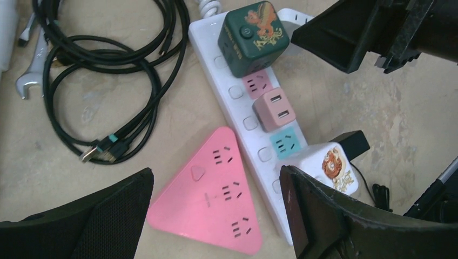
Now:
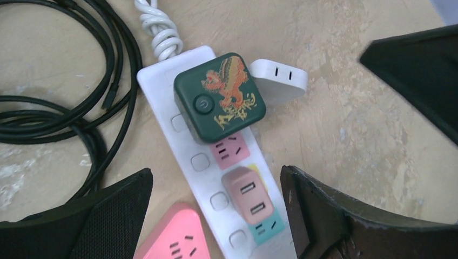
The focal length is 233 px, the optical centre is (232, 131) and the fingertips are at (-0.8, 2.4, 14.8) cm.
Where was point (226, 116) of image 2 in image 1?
[261, 41]
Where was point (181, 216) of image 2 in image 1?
[220, 131]
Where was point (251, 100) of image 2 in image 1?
[279, 33]
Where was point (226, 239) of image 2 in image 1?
[255, 152]
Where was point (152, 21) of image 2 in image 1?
out of view
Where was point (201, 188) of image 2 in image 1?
[236, 111]
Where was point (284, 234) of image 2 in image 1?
[300, 155]
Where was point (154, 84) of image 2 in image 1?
[202, 32]
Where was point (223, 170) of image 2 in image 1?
[253, 99]
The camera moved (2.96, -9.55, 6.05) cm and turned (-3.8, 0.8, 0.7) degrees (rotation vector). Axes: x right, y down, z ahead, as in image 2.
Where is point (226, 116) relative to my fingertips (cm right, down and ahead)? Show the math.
Same point in image 1: (261, 41)
Lens distortion: small
With the camera's turn undone = (261, 41) rotated by (3.8, -0.8, -0.7) degrees = (257, 23)
Parallax in y = 23 - 116 = -93 px
Pixels from centre = 23 - 131 = -108 px
Depth = (focal length * move down - pixels from centre * move ahead) / parallax = (233 * (-9.55) - (-108) * 6.05) / (-93) = (-2225.15 - (-653.4)) / (-93) = -1571.75 / (-93) = 16.9 cm
Right of the camera = (x - centre x) * depth / focal length = (226 - 232) * 16.9 / 233 = -0.4 cm
Down from the camera = (y - centre y) * depth / focal length = (116 - 131) * 16.9 / 233 = -1.1 cm
Offset = (right, down, depth) - fingertips = (-0.4, -1.1, 16.9) - (-0.8, 2.4, 14.8) = (0.4, -3.5, 2.1) cm
Between the fingers? no
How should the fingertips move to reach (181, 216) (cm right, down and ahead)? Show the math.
Same point in image 1: (220, 131)
Lens distortion: small
With the camera's turn undone = (220, 131) rotated by (3.8, -0.8, -0.7) degrees = (217, 116)
Parallax in y = 116 - 216 = -100 px
Pixels from centre = 116 - 131 = -15 px
Depth = (focal length * move down - pixels from centre * move ahead) / parallax = (233 * (-9.55) - (-15) * 6.05) / (-100) = (-2225.15 - (-90.75)) / (-100) = -2134.4 / (-100) = 21.3 cm
Right of the camera = (x - centre x) * depth / focal length = (181 - 232) * 21.3 / 233 = -4.7 cm
Down from the camera = (y - centre y) * depth / focal length = (216 - 131) * 21.3 / 233 = 7.8 cm
Offset = (right, down, depth) - fingertips = (-4.7, 7.8, 21.3) - (-0.8, 2.4, 14.8) = (-3.9, 5.4, 6.5) cm
Between the fingers? no
